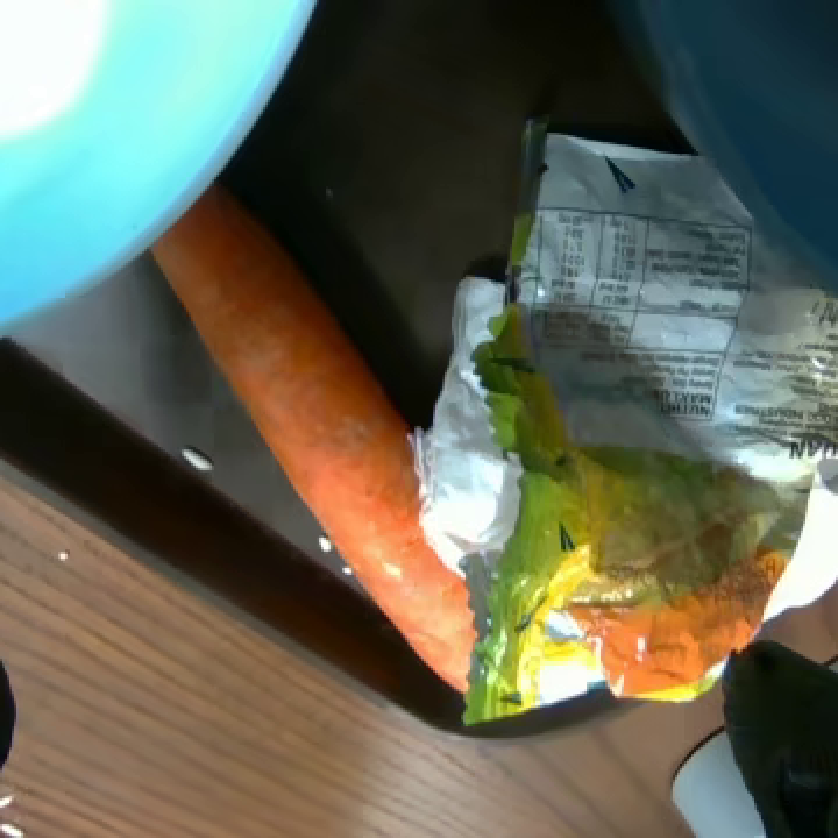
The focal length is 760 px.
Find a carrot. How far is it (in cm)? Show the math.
Location: (329, 422)
Opposite edges: (287, 472), (389, 403)
Size in pixels = sqrt((389 - 287)^2 + (472 - 403)^2) = 123 px
Physical size ≈ 2.1 cm
Distance from the camera = focal length * physical size / size in pixels = 760 * 2.1 / 123 = 13.0 cm
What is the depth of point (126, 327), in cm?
12.9
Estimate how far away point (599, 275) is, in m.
0.13
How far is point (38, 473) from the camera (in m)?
0.13
